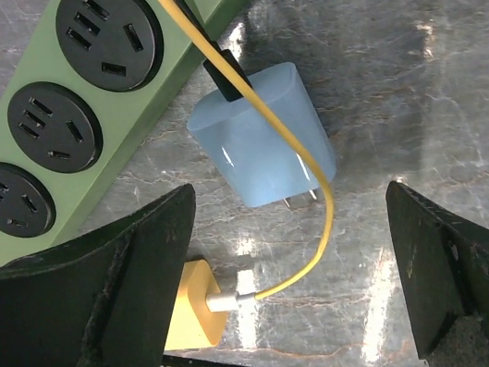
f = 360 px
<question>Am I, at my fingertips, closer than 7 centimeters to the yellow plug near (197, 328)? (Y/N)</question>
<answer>N.</answer>
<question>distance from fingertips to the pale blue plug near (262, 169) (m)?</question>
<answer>0.024 meters.</answer>
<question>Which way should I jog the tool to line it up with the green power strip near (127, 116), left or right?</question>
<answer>Left.</answer>
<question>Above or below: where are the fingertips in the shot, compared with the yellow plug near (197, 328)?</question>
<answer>Above.</answer>
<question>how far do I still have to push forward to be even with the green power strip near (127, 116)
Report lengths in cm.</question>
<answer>1.3 centimeters.</answer>
